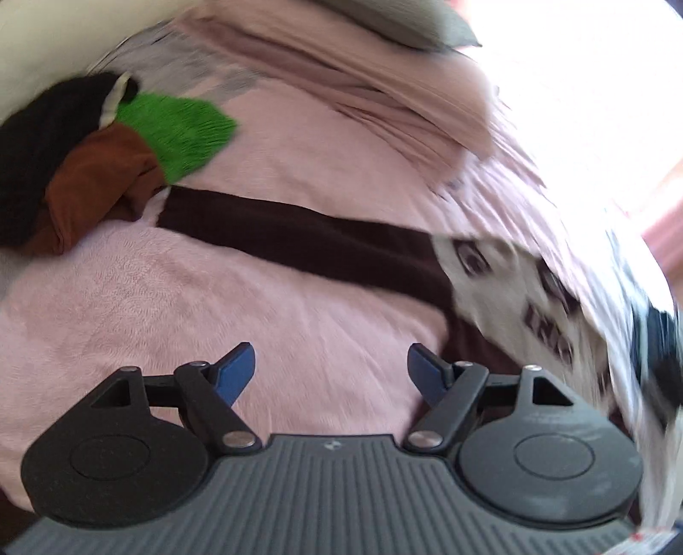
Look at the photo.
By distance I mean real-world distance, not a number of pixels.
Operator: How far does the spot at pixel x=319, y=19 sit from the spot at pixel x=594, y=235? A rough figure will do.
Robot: The distance is about 1032mm.
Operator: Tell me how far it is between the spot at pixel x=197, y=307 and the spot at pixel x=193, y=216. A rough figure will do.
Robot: My estimate is 123mm.
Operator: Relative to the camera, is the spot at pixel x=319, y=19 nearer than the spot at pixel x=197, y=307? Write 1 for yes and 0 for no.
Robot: 0
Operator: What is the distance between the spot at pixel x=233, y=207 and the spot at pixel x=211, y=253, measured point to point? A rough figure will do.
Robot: I get 74mm.
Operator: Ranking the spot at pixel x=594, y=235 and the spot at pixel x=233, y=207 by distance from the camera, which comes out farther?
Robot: The spot at pixel x=594, y=235.
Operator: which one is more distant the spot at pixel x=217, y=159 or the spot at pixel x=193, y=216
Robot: The farther one is the spot at pixel x=217, y=159.
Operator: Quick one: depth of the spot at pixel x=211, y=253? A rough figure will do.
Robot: I'd say 360mm.
